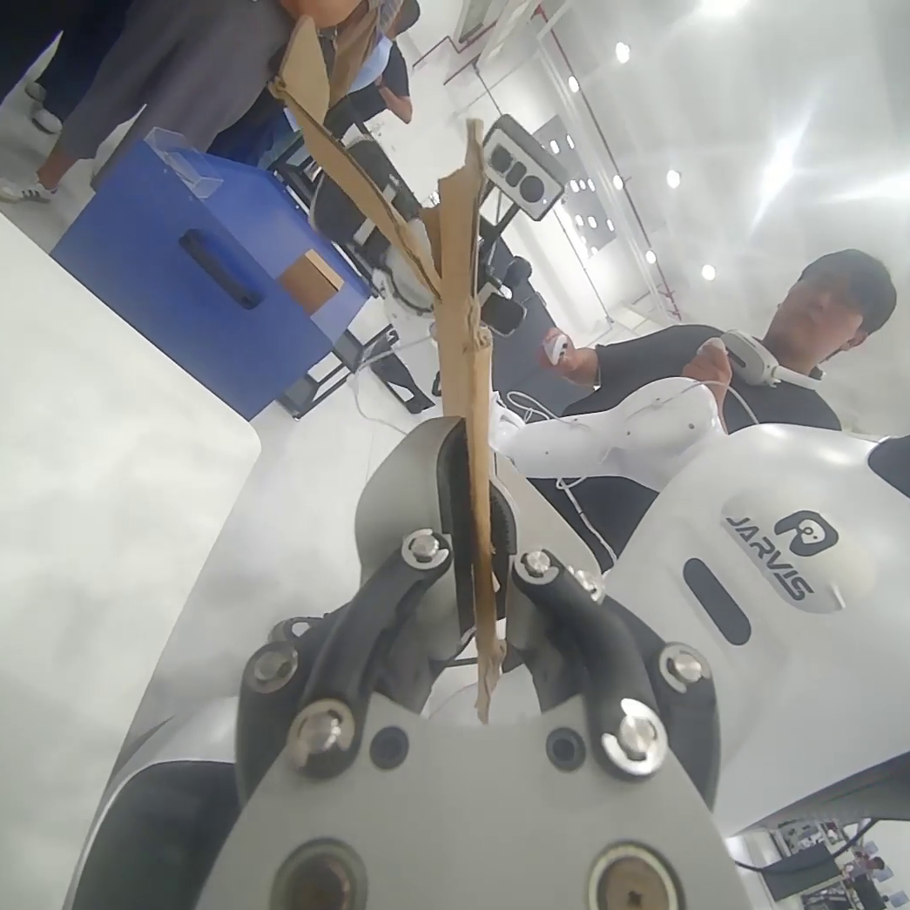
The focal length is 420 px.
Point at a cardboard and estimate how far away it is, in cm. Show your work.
Position in the image: (310, 279)
Edge pixels: (294, 262), (328, 300)
Size in pixels = sqrt((328 - 294)**2 + (300 - 262)**2) = 51 px
True size ~ 8.5 cm
Depth = focal length * true size / size in pixels = 420 * 8.5 / 51 = 70.0 cm
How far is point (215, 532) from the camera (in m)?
0.492
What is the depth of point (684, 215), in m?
5.395
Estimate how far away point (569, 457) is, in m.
0.565
